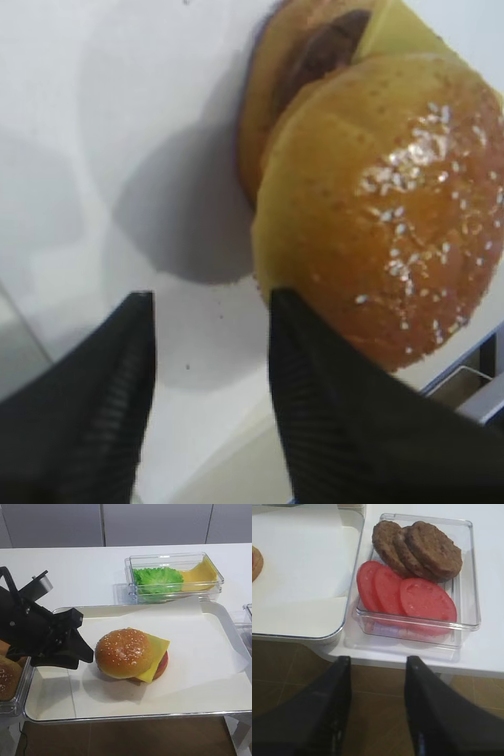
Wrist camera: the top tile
Input: Say how the jaws should travel, in their own frame, to arrive at the seeded bun at x=396, y=200. Give it in cm.
Output: Right: 4.2 centimetres / up: 3.3 centimetres / forward: 0.8 centimetres
